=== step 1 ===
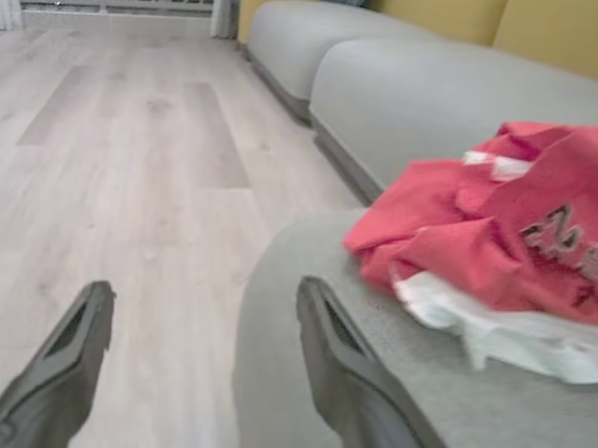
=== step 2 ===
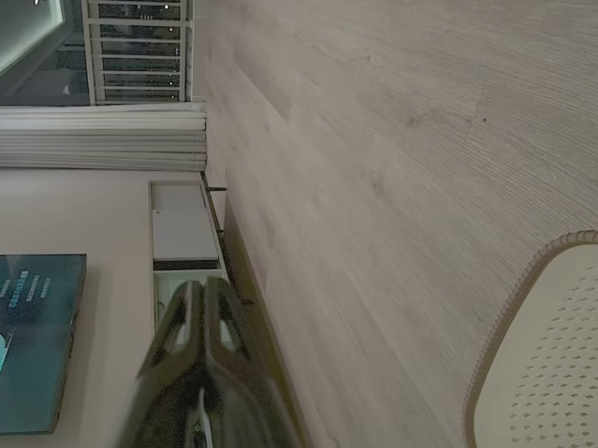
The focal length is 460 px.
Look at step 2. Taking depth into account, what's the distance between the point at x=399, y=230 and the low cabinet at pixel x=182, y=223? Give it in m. 1.677 m.
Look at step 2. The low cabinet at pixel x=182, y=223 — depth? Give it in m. 2.471 m.
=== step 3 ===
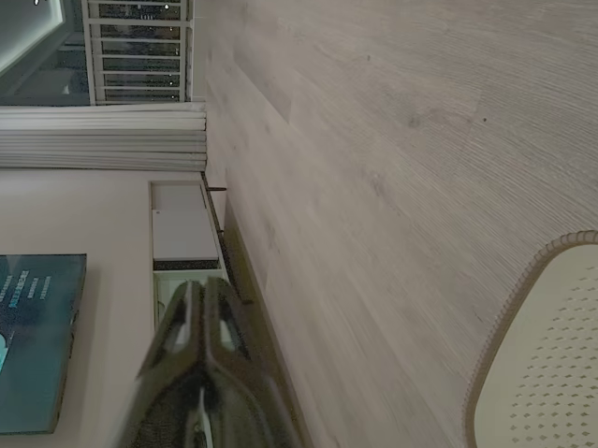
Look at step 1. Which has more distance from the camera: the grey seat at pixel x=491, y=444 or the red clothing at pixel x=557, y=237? The red clothing.
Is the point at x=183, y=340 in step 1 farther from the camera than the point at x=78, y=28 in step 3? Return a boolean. False
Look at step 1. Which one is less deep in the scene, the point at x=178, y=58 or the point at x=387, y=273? The point at x=387, y=273.
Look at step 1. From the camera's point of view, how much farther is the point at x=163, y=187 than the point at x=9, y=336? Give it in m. 0.567 m.
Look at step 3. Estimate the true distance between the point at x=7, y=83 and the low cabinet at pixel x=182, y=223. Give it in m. 2.877 m.
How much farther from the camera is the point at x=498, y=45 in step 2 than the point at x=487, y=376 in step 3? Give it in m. 0.186 m.
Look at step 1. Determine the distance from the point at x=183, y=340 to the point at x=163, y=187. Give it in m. 0.612 m.
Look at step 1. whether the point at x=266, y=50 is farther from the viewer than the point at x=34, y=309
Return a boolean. True
